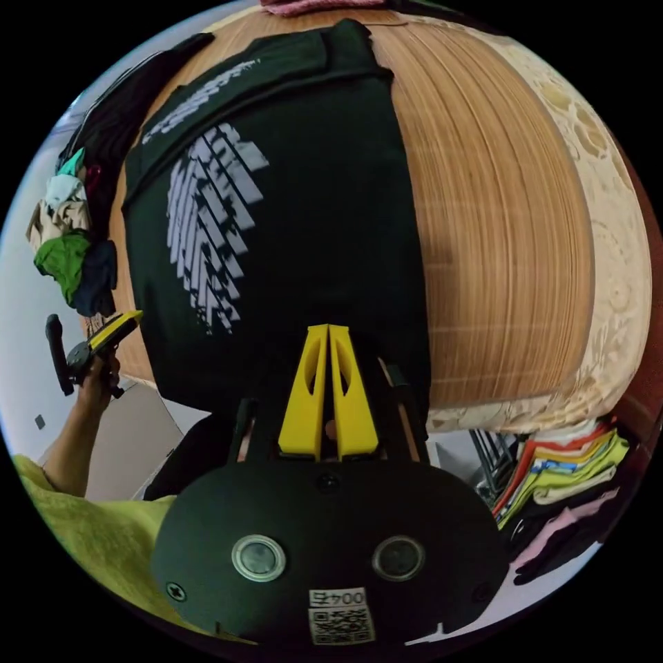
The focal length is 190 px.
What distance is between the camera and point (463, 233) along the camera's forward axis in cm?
14.9

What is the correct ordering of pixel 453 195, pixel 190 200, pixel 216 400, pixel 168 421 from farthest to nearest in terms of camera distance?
pixel 168 421, pixel 216 400, pixel 190 200, pixel 453 195

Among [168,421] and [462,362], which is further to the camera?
[168,421]

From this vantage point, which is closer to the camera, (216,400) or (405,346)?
(405,346)

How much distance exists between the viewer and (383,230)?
0.162 metres

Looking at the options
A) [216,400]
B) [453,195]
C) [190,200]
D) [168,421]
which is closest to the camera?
[453,195]

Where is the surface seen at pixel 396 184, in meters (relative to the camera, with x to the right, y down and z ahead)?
(0.060, -0.144, 0.142)

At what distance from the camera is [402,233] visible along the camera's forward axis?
159mm

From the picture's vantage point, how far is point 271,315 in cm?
21.8

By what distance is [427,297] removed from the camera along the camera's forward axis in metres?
0.180

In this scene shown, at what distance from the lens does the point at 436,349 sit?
19.5 cm

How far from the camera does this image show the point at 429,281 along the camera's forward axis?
174 millimetres

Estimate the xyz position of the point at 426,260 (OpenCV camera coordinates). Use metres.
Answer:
(0.093, -0.075, 0.168)

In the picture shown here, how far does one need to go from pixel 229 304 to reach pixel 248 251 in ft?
0.244

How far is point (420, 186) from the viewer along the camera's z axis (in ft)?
0.471

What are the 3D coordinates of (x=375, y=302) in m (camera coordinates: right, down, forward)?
(0.043, -0.034, 0.187)

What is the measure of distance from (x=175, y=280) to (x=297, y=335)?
23.0cm

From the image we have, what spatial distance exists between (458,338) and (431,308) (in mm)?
46

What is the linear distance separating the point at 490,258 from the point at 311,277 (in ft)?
0.629

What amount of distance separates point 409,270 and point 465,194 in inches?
4.17

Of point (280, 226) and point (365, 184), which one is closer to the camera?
point (365, 184)

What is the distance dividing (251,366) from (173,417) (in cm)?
207.1

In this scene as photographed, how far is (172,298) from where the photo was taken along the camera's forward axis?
25.5 centimetres
